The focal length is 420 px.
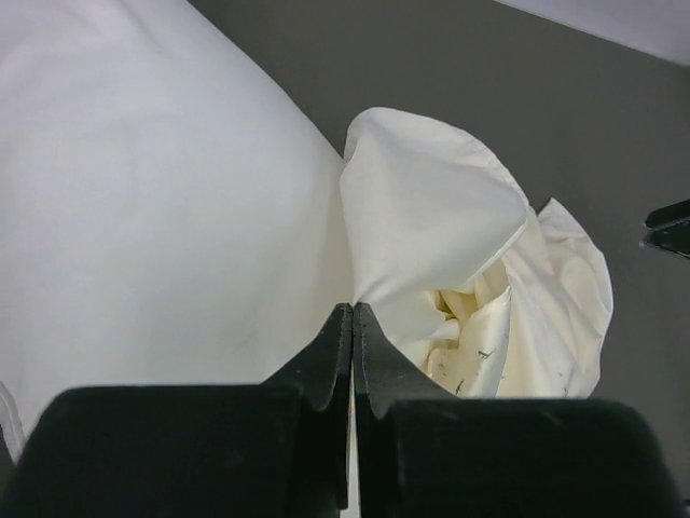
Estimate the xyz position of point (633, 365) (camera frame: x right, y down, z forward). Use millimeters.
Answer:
(366, 137, 539)

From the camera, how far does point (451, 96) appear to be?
21.93 inches

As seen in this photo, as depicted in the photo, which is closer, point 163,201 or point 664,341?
point 163,201

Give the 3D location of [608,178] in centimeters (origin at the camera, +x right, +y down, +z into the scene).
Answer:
(38.2, -12.0, 61.7)

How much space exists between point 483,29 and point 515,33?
0.06 metres

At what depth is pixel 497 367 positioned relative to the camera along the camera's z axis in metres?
0.28

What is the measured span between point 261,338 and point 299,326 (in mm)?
20

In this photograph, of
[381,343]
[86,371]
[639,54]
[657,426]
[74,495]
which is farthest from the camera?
[639,54]

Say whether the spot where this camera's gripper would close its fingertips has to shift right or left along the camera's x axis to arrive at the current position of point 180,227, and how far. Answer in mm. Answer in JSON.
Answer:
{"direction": "left", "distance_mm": 82}

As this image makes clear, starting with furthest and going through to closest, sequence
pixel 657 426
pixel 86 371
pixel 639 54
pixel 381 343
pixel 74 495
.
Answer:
pixel 639 54, pixel 657 426, pixel 86 371, pixel 381 343, pixel 74 495

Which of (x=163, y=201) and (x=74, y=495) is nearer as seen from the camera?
(x=74, y=495)

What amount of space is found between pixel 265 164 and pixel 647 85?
78.6 cm

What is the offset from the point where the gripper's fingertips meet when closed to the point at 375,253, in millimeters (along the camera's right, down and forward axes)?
(9, -22, 16)

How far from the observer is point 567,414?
33 millimetres

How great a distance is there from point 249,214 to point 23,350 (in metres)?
0.12

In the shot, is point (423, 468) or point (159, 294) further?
point (159, 294)

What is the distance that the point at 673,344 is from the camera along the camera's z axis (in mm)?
571

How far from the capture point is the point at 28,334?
183mm

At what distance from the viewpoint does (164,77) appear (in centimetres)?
20.5

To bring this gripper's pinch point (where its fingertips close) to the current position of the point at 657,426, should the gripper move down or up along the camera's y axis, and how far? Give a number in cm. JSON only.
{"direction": "down", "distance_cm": 19.1}

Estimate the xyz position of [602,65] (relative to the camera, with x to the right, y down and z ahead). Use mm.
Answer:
(418, -322, 691)

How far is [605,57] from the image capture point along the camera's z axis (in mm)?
699

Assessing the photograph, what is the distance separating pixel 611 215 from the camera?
59.8cm

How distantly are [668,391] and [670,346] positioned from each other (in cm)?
6.1

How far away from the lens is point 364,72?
20.56 inches

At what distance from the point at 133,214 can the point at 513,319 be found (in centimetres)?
31.7

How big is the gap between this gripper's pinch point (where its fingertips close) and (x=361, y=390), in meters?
0.07
